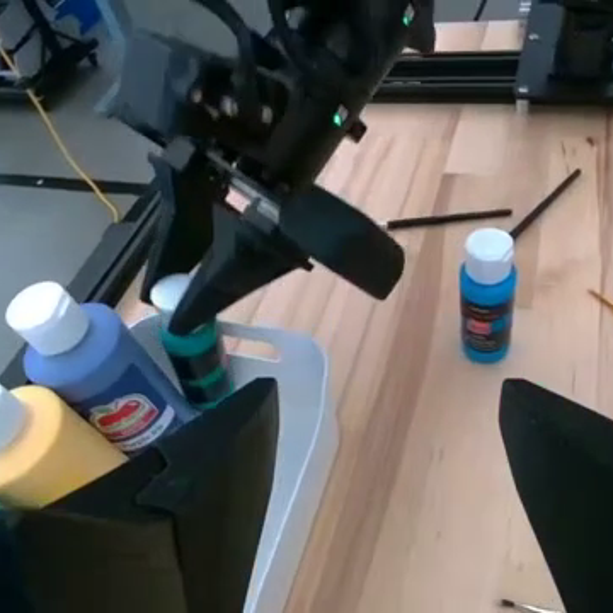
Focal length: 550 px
(1) how wide the white cap at (45, 315) is in millimetres? Digits only.
Solution: 33
